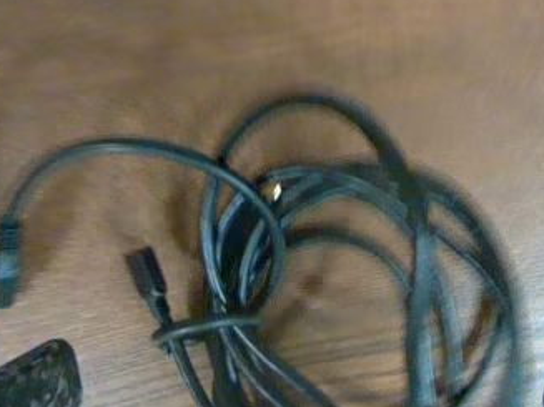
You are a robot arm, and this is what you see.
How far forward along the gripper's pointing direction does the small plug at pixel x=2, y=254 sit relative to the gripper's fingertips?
0.107 m.
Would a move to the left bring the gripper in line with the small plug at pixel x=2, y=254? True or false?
True.
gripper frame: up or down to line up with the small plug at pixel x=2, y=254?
Down.
